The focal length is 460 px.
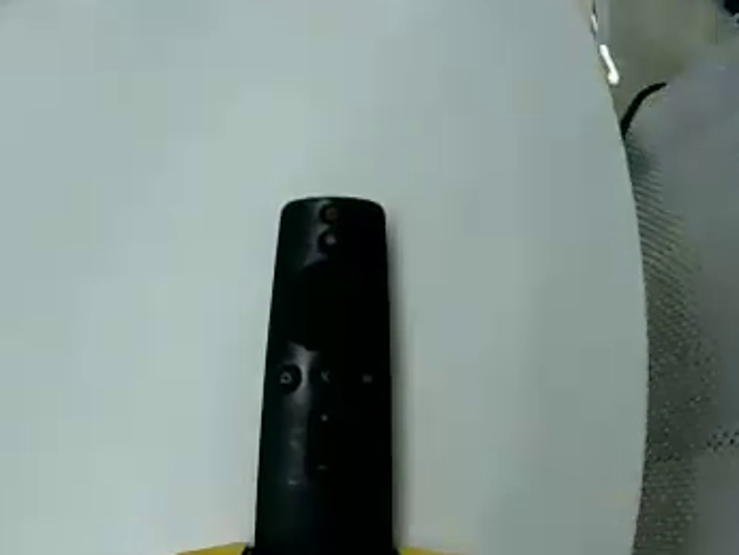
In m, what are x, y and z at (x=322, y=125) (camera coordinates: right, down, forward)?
(-0.020, -0.069, 0.197)

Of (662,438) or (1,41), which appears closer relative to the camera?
(662,438)

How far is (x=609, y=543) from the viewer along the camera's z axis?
4.64 inches

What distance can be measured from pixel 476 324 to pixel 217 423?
9.3 cm

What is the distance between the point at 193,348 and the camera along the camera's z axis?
0.144 metres

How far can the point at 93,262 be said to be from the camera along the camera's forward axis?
15.8 centimetres

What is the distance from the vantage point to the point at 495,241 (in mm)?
172

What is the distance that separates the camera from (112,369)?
13.8 centimetres

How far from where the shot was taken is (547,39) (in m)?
0.256

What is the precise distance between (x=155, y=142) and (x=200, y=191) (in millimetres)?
44

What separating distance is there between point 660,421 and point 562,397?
0.058 m

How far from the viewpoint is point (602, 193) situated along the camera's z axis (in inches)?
7.40

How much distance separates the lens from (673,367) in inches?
6.25

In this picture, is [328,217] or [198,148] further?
[198,148]

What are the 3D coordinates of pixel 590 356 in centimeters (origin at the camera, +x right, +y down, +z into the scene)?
(8.1, 2.7, 15.0)

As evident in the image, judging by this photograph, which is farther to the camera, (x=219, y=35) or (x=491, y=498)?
(x=219, y=35)

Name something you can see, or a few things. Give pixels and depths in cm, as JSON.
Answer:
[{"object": "long black remote control", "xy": [328, 436], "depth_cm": 10.8}, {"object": "white table", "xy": [50, 307], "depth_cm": 14.7}]

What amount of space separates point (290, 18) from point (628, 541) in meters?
0.314
